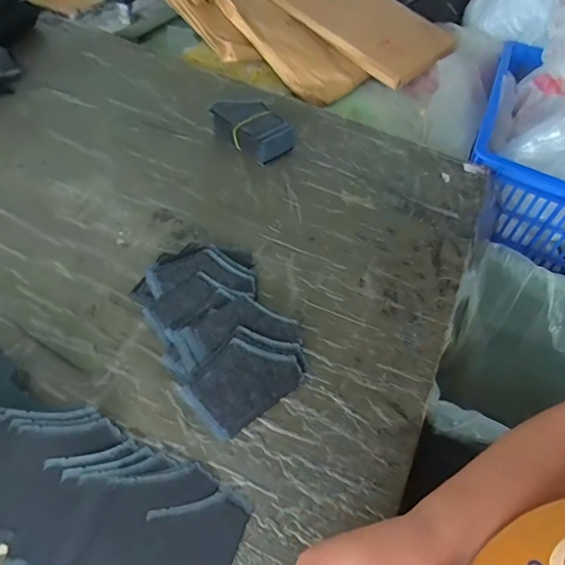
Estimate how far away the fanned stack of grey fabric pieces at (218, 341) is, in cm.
48.9
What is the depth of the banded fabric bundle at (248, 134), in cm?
66.7
